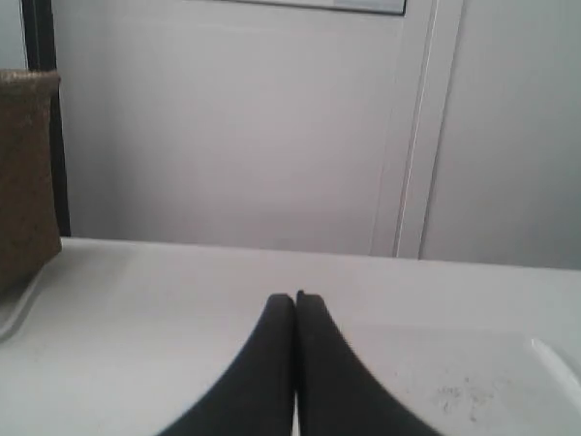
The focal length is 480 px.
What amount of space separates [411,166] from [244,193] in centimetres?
37.0

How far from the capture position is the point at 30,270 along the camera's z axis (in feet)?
1.962

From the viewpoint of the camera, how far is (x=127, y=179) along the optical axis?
1064mm

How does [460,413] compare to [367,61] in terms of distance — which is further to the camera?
[367,61]

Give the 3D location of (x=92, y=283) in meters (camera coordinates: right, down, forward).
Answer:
(-0.262, 0.086, 0.638)

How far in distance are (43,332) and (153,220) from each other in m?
0.584

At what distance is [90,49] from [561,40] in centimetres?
94.2

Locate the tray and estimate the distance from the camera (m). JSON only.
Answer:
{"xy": [552, 363], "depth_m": 0.529}

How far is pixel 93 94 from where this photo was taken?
0.992 metres

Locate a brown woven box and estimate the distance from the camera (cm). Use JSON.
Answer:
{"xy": [15, 174], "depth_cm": 53.3}

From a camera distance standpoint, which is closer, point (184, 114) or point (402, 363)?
point (402, 363)

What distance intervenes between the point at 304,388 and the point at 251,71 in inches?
37.04

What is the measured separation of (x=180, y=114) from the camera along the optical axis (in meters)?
0.999

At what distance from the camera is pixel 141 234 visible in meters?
1.111

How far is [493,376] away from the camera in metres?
0.508

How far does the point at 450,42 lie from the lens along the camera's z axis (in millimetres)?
942

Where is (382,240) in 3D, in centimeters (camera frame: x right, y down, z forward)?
(21.2, 5.2, 110.7)

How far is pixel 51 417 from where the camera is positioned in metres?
0.415

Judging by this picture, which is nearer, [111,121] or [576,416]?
[576,416]
